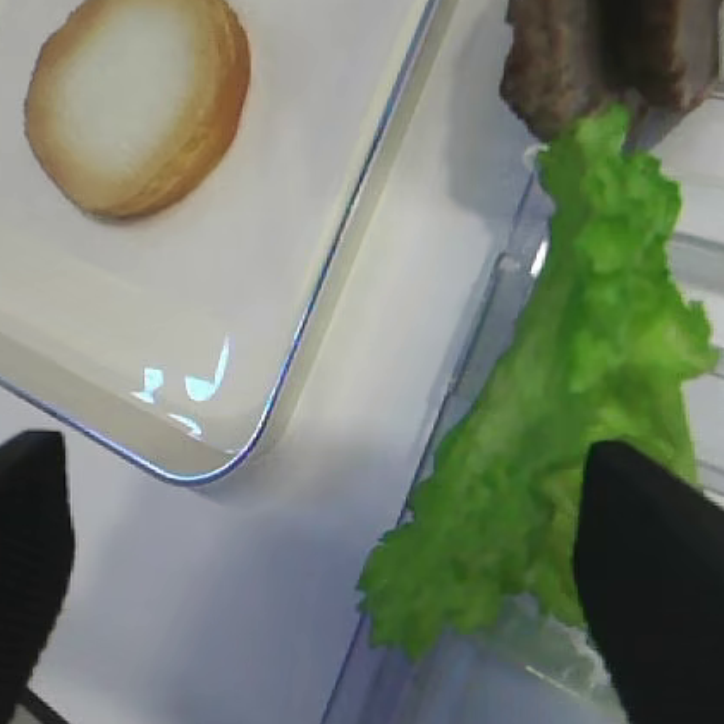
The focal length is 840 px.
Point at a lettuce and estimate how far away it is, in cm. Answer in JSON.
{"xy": [601, 358], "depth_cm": 14.4}
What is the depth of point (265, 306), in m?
0.283
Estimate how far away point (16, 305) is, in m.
0.341
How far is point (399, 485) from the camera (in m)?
0.249
